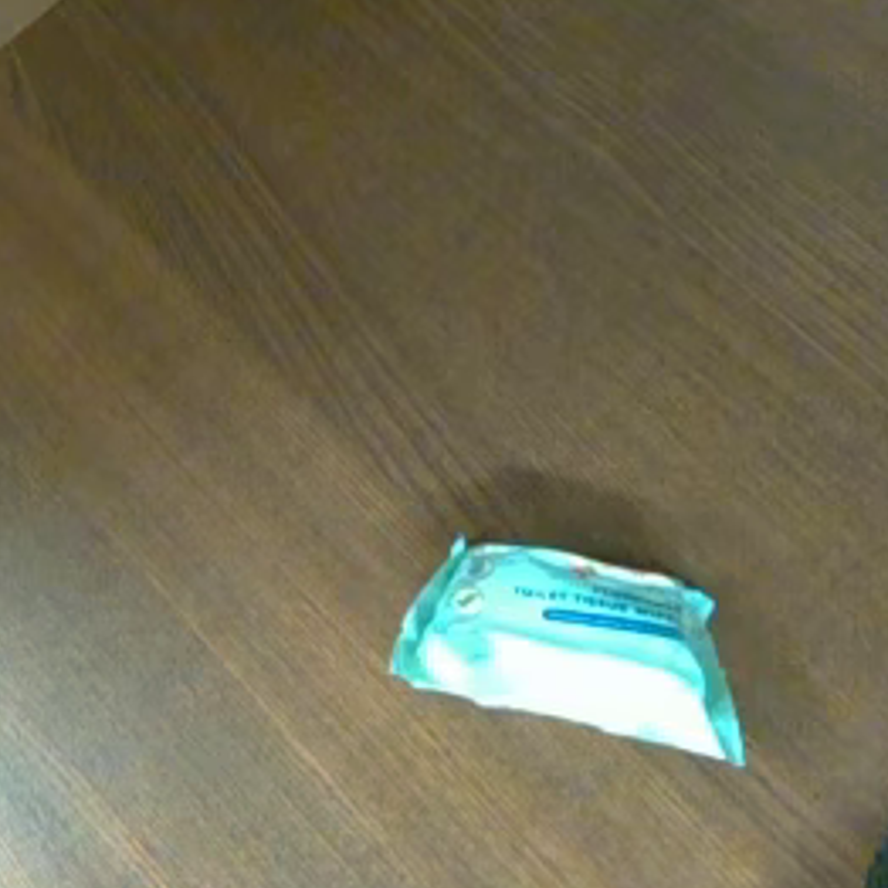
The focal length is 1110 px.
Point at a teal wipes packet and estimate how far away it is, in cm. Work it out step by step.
Pixel: (560, 635)
Edges: (415, 604), (722, 674)
Size in the image = sqrt((722 - 415)^2 + (674 - 604)^2) = 315 px
Actual size ≈ 11.2 cm
Distance = focal length * actual size / size in the image = 1110 * 11.2 / 315 = 39.5 cm
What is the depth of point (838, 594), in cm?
43.1
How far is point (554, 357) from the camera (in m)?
0.471
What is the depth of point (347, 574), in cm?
45.2
